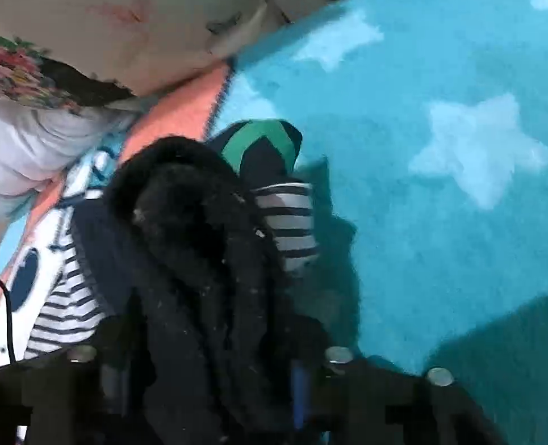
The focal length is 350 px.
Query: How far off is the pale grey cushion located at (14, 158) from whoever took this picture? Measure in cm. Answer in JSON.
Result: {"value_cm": 34.8}
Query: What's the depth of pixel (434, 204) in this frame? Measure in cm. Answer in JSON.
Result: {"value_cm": 11.8}
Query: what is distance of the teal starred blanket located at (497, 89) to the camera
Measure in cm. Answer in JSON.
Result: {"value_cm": 11.6}
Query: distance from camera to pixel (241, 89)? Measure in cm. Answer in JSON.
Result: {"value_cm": 22.2}
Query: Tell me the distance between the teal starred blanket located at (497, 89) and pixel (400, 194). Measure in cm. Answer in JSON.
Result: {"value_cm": 6.3}
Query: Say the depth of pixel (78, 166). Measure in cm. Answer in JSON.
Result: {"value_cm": 37.5}
